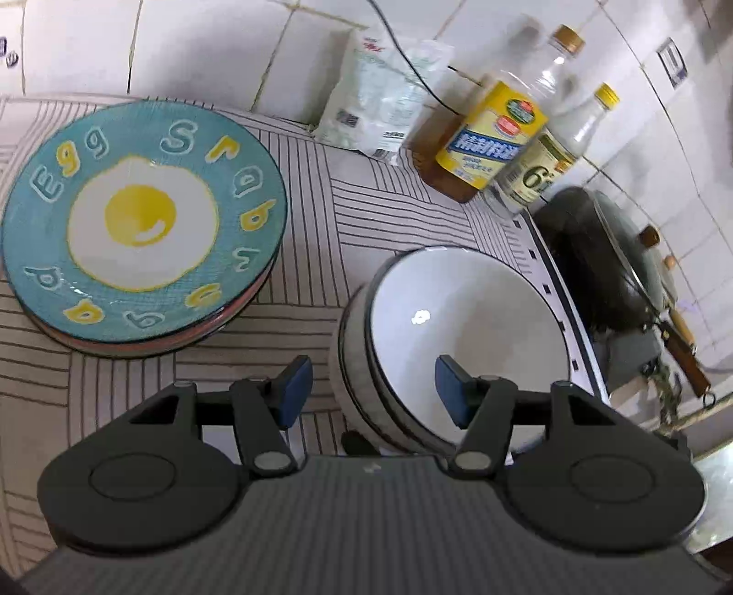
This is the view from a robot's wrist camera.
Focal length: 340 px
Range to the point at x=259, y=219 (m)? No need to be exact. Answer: 0.21 meters
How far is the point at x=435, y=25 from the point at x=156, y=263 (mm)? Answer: 338 millimeters
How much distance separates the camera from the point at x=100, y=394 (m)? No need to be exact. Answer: 0.14 meters
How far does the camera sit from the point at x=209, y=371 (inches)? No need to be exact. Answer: 7 inches
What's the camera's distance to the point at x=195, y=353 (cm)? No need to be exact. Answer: 18 centimeters
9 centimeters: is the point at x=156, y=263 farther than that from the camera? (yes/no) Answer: yes
